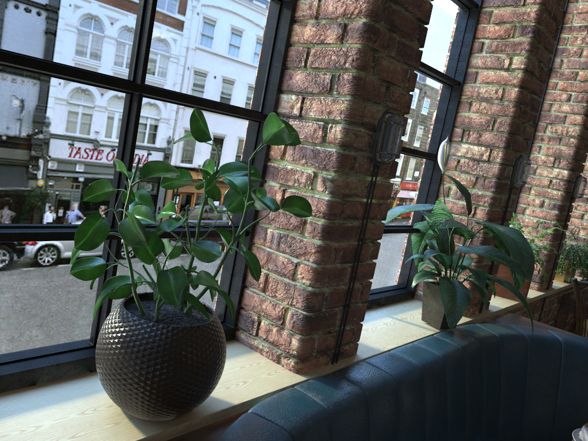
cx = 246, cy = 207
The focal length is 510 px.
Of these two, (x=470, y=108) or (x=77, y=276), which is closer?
(x=77, y=276)

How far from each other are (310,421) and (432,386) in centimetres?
65

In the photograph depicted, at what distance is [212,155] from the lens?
4.53ft

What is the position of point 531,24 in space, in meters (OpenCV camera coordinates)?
(1.19, -0.76, 2.12)

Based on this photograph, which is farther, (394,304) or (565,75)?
(565,75)

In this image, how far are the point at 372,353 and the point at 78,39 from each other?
1.26 meters

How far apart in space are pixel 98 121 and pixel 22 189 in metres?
0.22

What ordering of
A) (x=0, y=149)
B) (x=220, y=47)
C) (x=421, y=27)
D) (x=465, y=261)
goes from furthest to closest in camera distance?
(x=465, y=261) → (x=421, y=27) → (x=220, y=47) → (x=0, y=149)

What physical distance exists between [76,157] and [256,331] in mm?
734

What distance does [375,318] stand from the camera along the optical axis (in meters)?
2.02

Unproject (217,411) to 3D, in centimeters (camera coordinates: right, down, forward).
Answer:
(-6, 46, 113)

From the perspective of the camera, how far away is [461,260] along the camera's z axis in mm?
2022

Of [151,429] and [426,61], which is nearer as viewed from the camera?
[151,429]

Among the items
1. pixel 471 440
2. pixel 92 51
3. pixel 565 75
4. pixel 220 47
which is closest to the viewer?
pixel 92 51

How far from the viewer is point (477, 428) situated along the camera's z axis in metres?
1.90

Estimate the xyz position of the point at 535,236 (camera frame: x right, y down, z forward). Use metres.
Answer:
(1.62, 0.16, 2.83)

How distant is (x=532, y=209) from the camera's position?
318 centimetres

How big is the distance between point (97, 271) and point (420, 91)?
1.59m

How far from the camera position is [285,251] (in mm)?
1421

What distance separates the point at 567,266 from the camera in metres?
3.63

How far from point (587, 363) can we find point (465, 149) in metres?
1.05

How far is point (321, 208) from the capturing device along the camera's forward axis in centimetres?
134

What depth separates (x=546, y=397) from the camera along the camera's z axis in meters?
2.14
